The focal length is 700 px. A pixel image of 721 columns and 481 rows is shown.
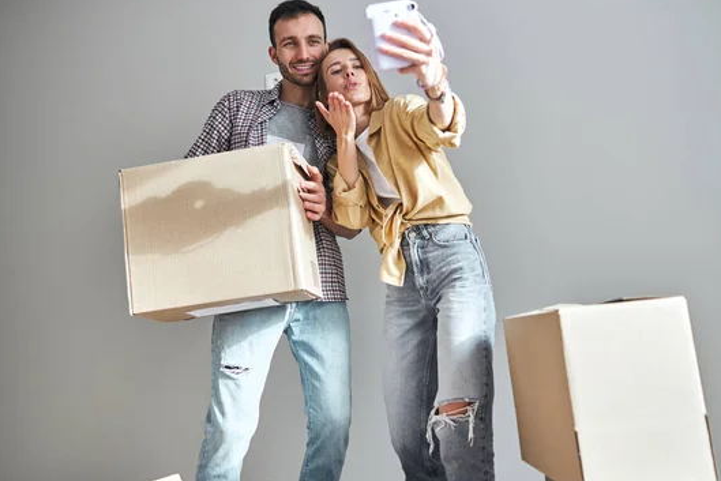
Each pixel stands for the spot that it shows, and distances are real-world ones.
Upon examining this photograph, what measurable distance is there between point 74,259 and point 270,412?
0.79m

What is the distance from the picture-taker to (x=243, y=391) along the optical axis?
1278 millimetres

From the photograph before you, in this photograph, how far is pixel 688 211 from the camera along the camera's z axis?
4.90ft

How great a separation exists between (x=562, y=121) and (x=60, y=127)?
59.5 inches

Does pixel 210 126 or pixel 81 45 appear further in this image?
pixel 81 45

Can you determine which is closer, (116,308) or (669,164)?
(669,164)

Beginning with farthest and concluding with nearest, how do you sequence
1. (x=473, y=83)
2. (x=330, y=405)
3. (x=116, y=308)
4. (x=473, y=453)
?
(x=116, y=308)
(x=473, y=83)
(x=330, y=405)
(x=473, y=453)

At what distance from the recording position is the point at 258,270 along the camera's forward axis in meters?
1.14

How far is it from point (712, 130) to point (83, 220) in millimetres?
1699

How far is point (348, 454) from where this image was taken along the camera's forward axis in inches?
67.3

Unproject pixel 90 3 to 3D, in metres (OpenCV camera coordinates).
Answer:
(-0.85, -0.75, 2.20)

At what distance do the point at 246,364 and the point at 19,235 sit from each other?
1.27m

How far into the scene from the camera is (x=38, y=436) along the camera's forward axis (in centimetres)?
208

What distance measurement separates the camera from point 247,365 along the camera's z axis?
4.22 ft

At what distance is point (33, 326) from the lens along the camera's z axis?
213cm

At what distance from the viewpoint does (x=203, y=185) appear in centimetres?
117

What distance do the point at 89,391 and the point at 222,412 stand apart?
0.94 meters

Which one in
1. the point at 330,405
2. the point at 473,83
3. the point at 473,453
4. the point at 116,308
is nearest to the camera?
the point at 473,453

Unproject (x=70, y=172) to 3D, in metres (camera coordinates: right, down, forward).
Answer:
(-0.89, -0.21, 2.14)

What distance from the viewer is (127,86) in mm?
2107

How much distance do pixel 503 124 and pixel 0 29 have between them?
5.69ft

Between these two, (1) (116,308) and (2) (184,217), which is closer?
(2) (184,217)

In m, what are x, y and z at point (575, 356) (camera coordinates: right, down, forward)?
(0.28, 0.15, 0.92)
